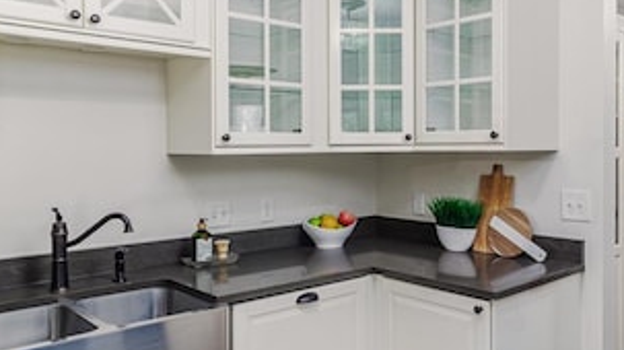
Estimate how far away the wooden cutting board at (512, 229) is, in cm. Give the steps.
Edge pixels: (511, 207), (511, 257)
Physical size ≈ 22.8 cm
Apparent size = 257 - 207 = 50 px
Focal length ≈ 600 px
Depth = focal length × physical size / apparent size = 600 × 22.8 / 50 = 273.6 cm
